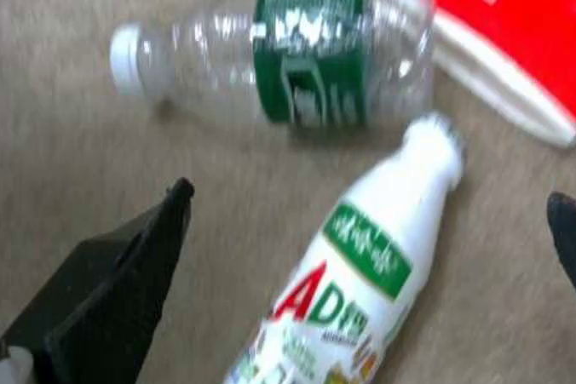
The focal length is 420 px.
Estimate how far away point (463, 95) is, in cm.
20.9
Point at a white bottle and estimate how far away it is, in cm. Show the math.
Location: (311, 357)
Edge pixels: (298, 266), (400, 324)
Span in the image = sqrt((400 - 298)^2 + (324 - 266)^2) = 117 px
Actual span ≈ 4.9 cm
Depth = focal length * actual span / span in the image = 420 * 4.9 / 117 = 17.6 cm
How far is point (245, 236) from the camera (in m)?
0.202
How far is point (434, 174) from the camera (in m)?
0.192
